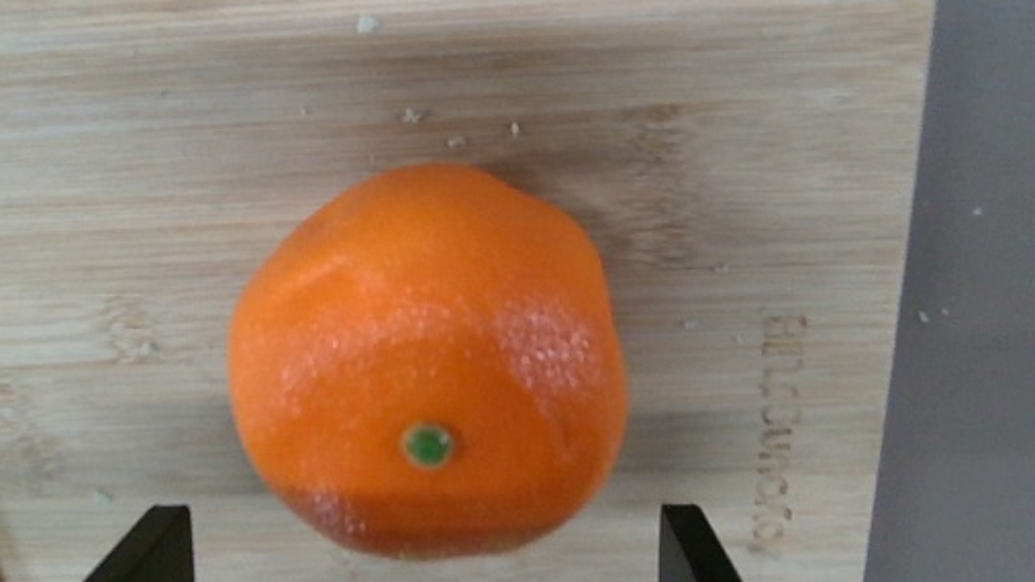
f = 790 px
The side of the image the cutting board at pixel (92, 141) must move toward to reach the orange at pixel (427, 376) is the right.
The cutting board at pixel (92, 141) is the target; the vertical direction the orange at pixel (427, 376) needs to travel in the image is up.
